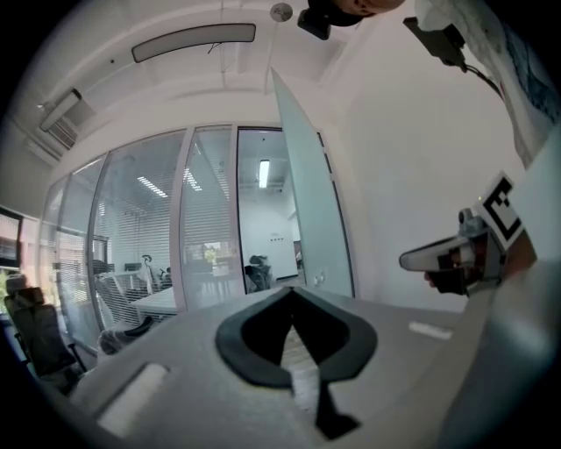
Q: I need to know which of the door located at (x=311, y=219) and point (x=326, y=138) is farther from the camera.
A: point (x=326, y=138)
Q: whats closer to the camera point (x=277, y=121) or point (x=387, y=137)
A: point (x=387, y=137)
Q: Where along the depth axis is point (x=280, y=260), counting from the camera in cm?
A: 432.2cm
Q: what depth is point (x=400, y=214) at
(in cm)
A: 75.4cm
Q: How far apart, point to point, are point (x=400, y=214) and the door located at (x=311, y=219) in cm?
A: 79.8cm
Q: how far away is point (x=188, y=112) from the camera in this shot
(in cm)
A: 96.8cm
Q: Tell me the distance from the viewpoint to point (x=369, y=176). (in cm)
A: 99.3cm
